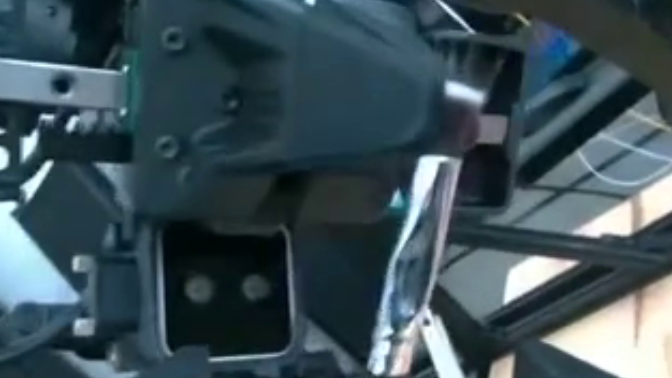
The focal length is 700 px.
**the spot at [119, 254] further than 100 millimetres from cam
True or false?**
true

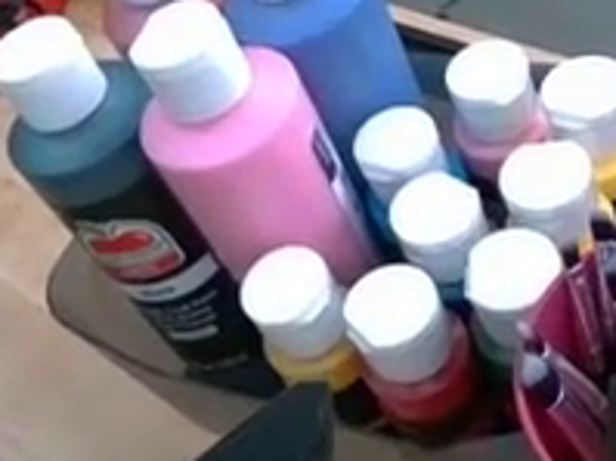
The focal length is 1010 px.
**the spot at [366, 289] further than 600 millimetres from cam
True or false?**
false

